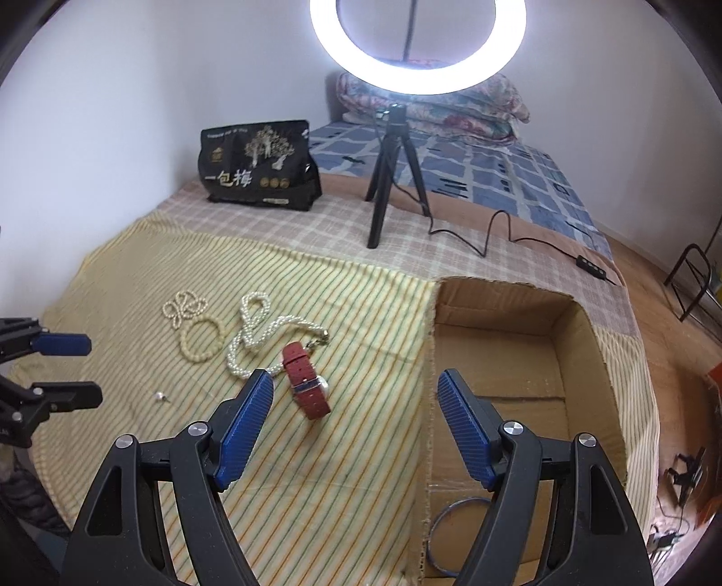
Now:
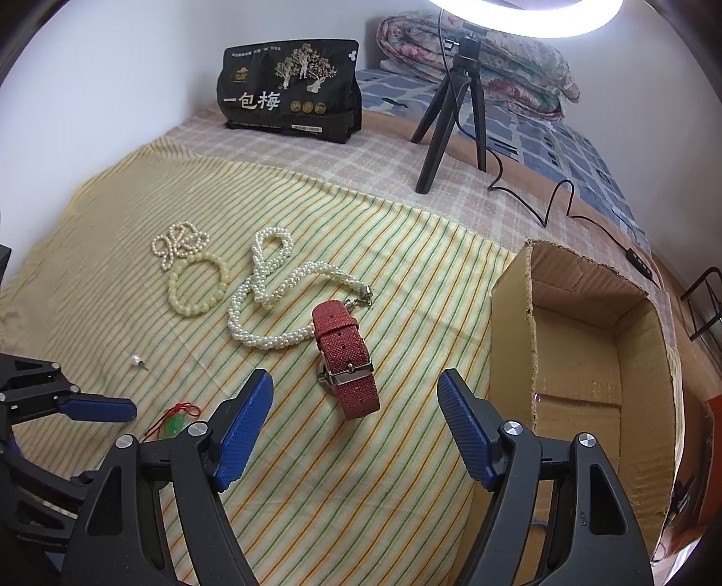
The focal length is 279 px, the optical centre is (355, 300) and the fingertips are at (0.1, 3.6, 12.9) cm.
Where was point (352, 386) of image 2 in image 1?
[308, 394]
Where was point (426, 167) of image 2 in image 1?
[373, 226]
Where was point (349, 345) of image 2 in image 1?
[303, 368]
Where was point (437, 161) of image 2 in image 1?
[380, 219]
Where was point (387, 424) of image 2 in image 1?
[344, 424]
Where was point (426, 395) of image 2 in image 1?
[372, 403]
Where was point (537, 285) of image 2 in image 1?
[460, 311]
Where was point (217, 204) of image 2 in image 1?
[210, 274]
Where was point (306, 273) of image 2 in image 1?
[279, 325]
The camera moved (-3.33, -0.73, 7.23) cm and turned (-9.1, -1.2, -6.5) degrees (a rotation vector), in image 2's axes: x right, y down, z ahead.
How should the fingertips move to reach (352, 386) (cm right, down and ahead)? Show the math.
In image 1: (308, 394)
Lens distortion: too large to triangulate
Estimated depth: about 12.0 cm
Right of the camera = (x - centre x) * depth / focal length = (352 - 355) * 12.0 / 279 = -0.1 cm
Down from the camera = (y - centre y) * depth / focal length = (386 - 300) * 12.0 / 279 = 3.7 cm
Offset = (right, down, depth) - fingertips = (-0.1, 3.7, 12.0) - (0.1, 3.6, 12.9) = (-0.2, 0.1, -0.9) cm
Is that point where the fingertips would close? yes
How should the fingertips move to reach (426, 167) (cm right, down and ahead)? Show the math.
In image 1: (373, 226)
Lens distortion: too large to triangulate
Estimated depth: about 28.3 cm
Right of the camera: about 8.1 cm
Down from the camera: about -15.0 cm
Offset = (right, down, depth) - fingertips = (8.1, -15.0, 28.3) - (0.1, 3.6, 12.9) = (8.0, -18.6, 15.4) cm
Is that point where the fingertips would close? no
